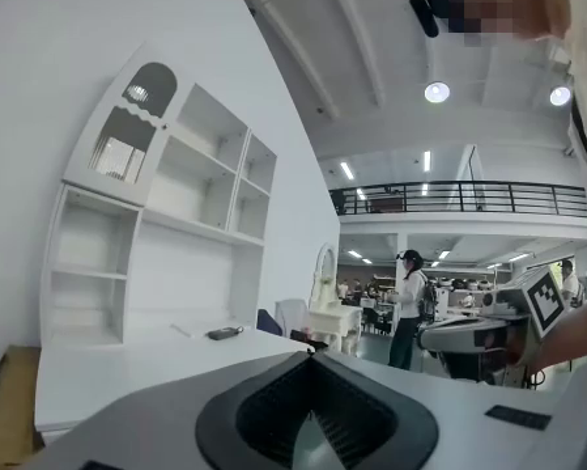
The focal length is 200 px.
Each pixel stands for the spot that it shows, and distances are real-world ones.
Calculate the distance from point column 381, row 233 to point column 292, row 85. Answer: Roughly 455.8 centimetres in a straight line.
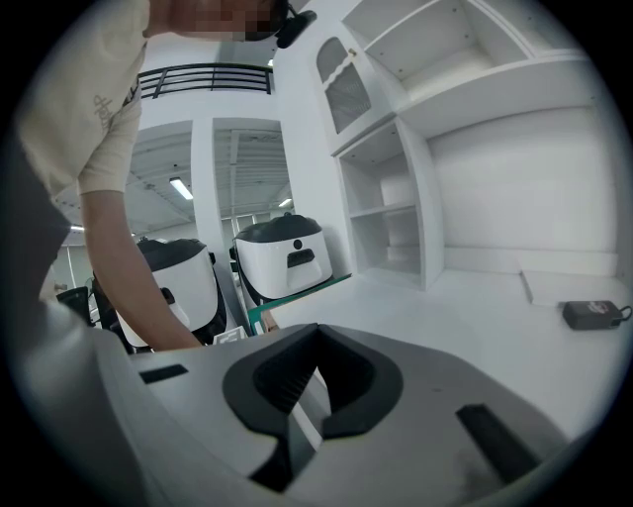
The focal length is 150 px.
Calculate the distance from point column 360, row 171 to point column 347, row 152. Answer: Roughly 13.2 centimetres in a straight line.
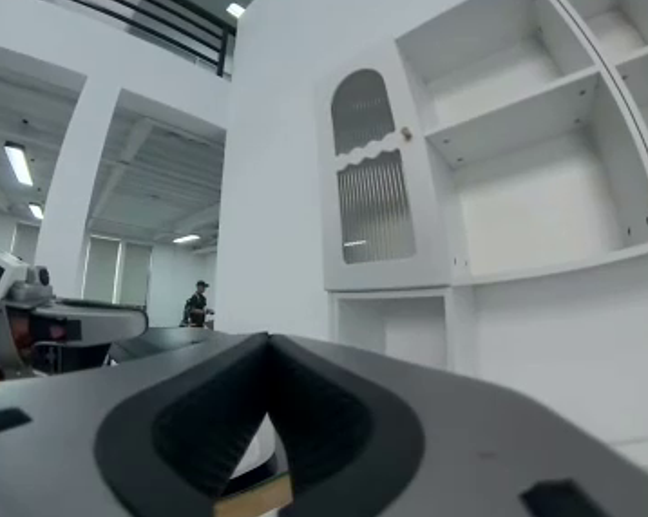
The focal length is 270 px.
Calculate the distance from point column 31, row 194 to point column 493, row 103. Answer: Roughly 572.0 centimetres in a straight line.
